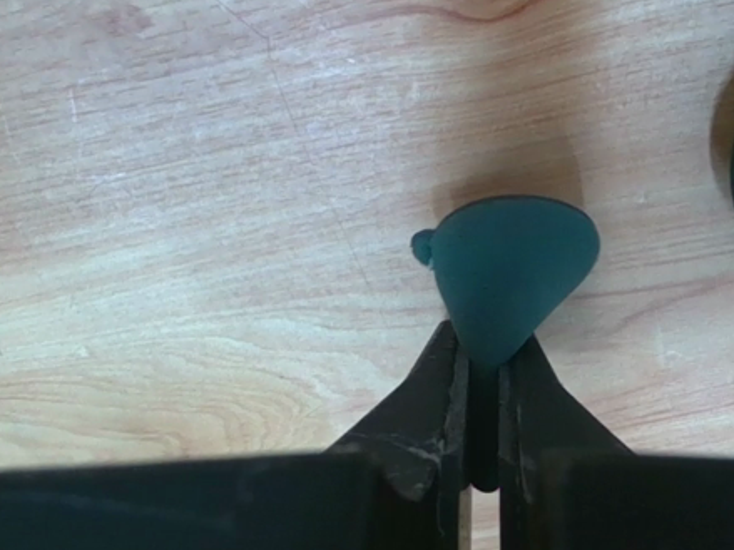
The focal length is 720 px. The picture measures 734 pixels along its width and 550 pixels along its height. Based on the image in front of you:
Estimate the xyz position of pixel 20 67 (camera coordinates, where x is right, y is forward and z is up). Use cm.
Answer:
(-5.7, 13.2, 3.5)

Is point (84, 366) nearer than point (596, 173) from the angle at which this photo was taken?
No

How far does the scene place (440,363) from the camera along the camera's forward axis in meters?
0.117

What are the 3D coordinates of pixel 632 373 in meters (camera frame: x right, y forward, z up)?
(0.057, 0.149, -0.021)

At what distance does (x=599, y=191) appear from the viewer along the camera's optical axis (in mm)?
126

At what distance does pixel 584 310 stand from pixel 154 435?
0.352 feet

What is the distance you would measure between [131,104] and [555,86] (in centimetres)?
7.3

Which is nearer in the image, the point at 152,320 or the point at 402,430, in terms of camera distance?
the point at 402,430

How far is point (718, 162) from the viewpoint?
0.388 ft

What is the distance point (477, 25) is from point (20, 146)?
0.086 metres

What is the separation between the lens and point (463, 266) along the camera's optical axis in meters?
0.125

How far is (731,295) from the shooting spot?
13.3cm

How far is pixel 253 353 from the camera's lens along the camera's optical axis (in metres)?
0.163

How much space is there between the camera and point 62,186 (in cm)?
14.6

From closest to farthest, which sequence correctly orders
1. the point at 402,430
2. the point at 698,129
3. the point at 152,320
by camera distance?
the point at 402,430 < the point at 698,129 < the point at 152,320

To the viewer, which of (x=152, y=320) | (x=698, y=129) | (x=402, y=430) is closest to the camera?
(x=402, y=430)

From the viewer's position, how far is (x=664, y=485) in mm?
32

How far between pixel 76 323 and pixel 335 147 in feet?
0.241

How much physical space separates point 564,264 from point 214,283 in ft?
0.232

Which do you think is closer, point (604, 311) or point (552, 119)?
point (552, 119)

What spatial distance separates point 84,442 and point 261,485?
168mm

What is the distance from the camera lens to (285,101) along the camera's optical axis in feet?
0.417

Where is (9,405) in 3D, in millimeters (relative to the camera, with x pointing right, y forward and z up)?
(-81, 185, -30)
